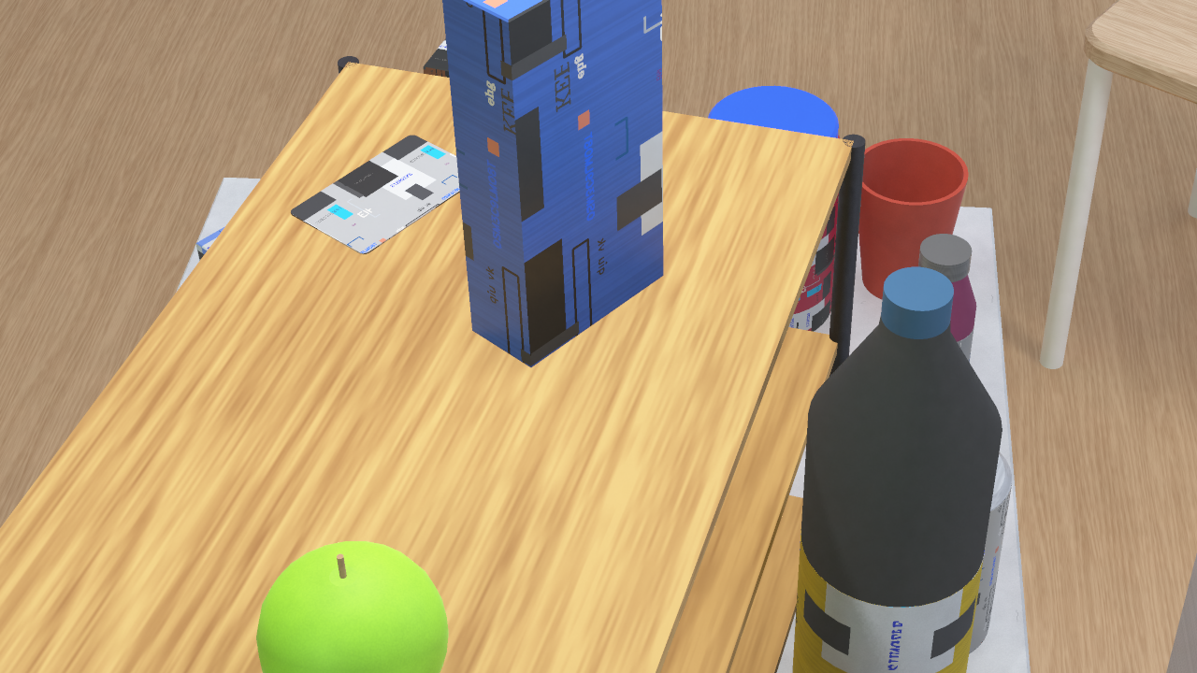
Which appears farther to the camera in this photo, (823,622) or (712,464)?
(823,622)

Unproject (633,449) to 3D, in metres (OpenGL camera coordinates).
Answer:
(0.015, -0.048, -0.825)

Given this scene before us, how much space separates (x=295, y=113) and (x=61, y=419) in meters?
0.67

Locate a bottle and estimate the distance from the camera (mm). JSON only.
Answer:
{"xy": [896, 495], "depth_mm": 860}

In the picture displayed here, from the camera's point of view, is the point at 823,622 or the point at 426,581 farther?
the point at 823,622

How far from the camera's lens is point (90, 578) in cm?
77.8

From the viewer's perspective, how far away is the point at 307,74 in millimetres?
2884

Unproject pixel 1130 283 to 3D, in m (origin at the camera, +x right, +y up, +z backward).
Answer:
(0.673, 0.067, -2.467)

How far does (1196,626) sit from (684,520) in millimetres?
943

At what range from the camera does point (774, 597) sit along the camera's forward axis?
1.11 metres

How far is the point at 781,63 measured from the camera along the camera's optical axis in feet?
9.43

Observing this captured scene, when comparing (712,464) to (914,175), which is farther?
(914,175)

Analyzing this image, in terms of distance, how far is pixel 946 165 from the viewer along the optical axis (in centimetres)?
129.3

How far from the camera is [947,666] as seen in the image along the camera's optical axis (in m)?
0.95

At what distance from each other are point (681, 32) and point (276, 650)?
2342mm

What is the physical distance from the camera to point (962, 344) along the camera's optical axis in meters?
1.17

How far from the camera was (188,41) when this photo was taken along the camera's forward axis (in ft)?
9.71

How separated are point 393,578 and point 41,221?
206.3 centimetres
